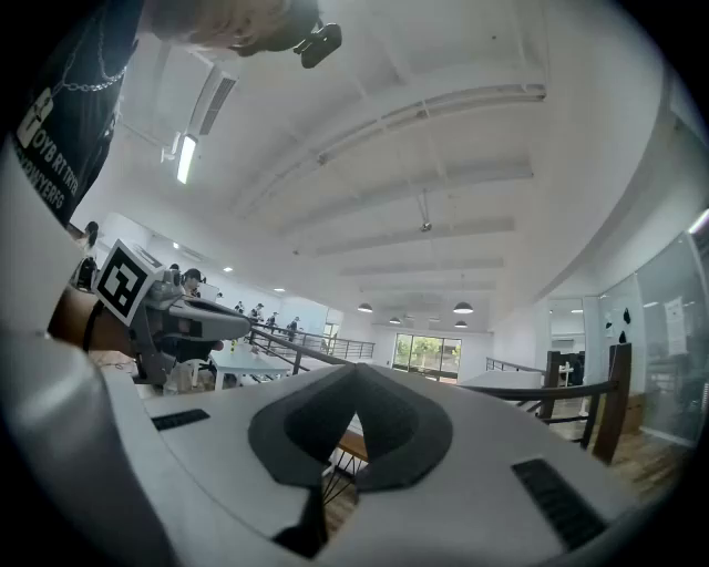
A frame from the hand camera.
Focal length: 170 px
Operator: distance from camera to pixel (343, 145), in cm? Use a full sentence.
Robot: Pixel (343, 145) sits 199.4 cm from the camera.
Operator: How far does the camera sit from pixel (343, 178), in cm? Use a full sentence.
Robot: Seen from the camera, pixel (343, 178) lies at a depth of 273.6 cm.
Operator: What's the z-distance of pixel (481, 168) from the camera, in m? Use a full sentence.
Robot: The distance from the camera to pixel (481, 168) is 1.934 m.
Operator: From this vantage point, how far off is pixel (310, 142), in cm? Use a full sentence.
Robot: The distance between the lens and pixel (310, 142) is 196.5 cm.
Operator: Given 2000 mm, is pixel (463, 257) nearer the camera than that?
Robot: No.
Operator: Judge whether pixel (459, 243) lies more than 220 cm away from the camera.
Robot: Yes.
